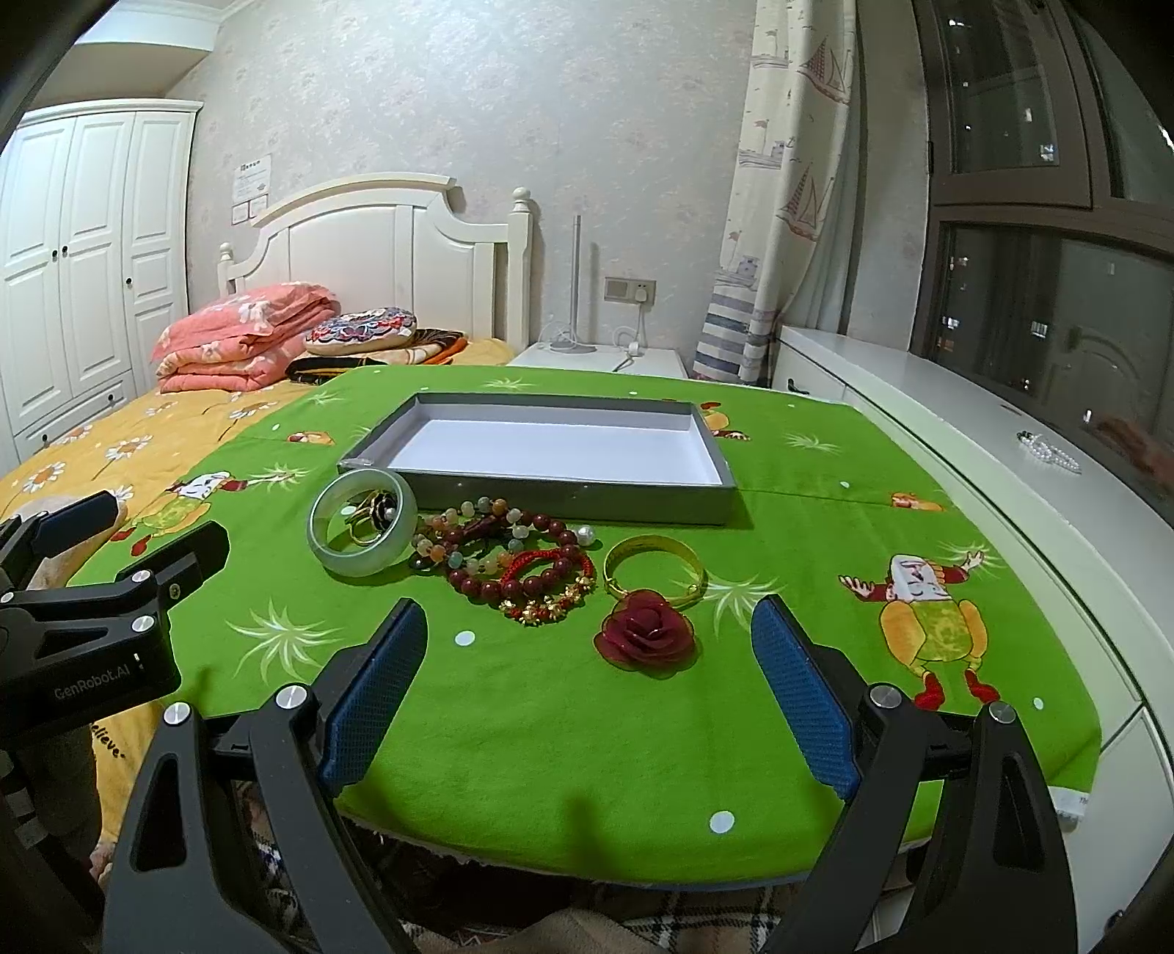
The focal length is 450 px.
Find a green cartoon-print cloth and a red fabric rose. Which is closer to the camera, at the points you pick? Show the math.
Green cartoon-print cloth: pixel (523, 750), depth ≈ 16.5 cm
Red fabric rose: pixel (646, 634), depth ≈ 20.3 cm
Compare the depths: 16.5 < 20.3
Closer to the camera: green cartoon-print cloth
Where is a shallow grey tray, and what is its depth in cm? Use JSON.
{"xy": [585, 459], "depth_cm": 39.1}
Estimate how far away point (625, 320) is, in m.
1.515
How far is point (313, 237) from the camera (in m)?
1.384
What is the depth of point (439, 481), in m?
0.299
